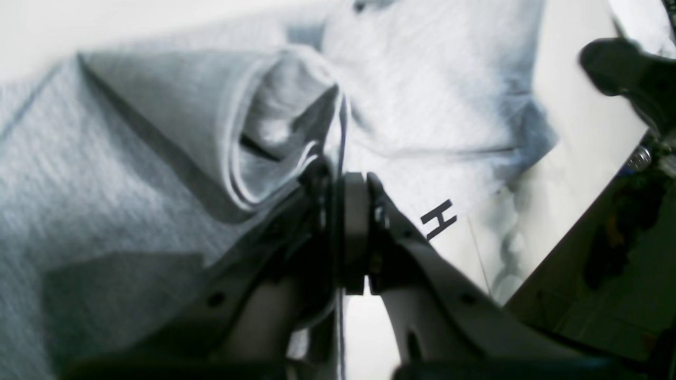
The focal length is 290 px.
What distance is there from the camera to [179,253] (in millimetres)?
126

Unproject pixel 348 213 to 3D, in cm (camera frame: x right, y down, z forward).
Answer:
(0.2, 0.7, 9.4)

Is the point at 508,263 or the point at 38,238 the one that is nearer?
the point at 38,238

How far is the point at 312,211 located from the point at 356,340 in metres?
0.126

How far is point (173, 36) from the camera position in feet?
0.415

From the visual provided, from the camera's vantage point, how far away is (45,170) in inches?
4.18

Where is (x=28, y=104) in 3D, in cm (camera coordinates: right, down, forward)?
(-11.6, -3.3, 10.3)

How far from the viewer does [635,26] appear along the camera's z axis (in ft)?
1.349

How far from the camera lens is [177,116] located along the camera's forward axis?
0.102 metres

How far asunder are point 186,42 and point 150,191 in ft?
0.226

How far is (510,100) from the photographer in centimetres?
25.6

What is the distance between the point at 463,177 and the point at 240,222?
7.12 inches

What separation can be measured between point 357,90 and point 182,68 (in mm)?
97

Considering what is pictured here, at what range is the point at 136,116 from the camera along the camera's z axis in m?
0.119

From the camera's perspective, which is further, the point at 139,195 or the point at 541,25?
the point at 541,25

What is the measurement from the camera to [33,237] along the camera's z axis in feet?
0.342

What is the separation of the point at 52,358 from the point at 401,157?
0.199m

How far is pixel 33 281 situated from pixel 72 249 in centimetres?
1.6

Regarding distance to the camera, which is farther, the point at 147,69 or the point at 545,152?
the point at 545,152

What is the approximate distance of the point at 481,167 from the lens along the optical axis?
0.242 meters

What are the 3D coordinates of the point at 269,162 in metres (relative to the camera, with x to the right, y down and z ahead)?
(-0.033, -0.014, 0.128)
